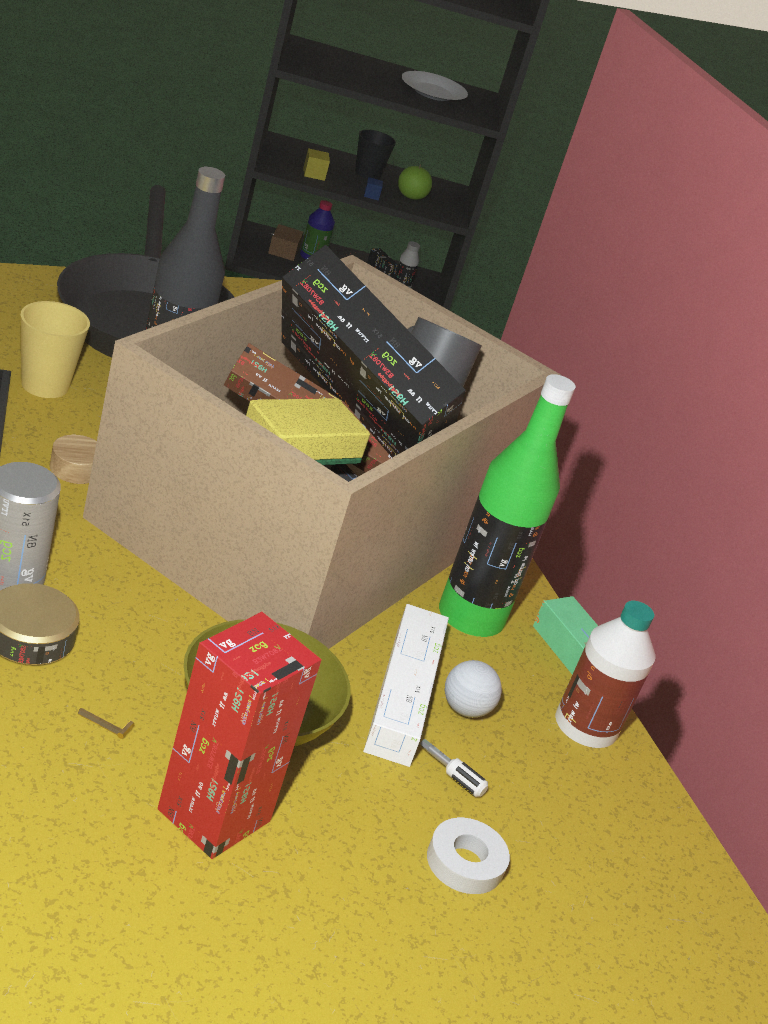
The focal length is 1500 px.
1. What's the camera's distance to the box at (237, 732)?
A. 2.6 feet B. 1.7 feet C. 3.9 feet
C
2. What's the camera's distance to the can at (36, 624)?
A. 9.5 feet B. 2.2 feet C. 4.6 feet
C
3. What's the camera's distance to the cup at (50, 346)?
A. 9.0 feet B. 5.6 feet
B
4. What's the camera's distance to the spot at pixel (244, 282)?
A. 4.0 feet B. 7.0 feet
B
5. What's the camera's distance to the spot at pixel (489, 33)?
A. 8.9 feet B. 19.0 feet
B
